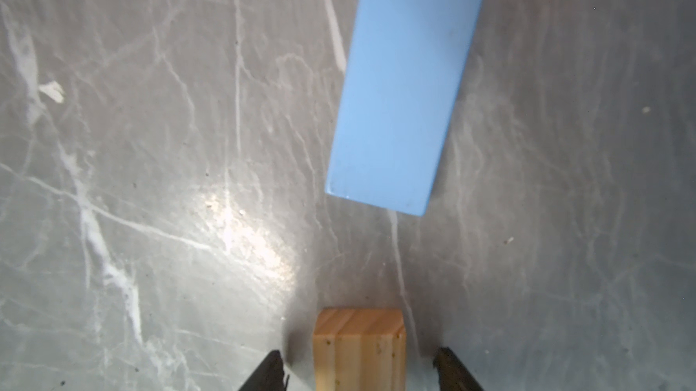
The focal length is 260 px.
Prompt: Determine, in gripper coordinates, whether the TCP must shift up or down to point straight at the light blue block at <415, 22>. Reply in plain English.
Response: In the gripper's own frame, pointing straight at the light blue block at <415, 22> requires the gripper to move up.

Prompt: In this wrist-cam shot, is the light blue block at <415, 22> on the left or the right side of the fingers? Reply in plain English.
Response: The light blue block at <415, 22> lies to the gripper's right.

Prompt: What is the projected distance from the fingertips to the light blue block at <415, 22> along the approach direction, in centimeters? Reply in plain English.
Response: The forward distance from the fingertips along the approach axis to the light blue block at <415, 22> is 1.3 cm.

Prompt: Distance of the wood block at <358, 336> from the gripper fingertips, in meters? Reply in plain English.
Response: Measured from the fingertips, the wood block at <358, 336> is 0.019 m away.

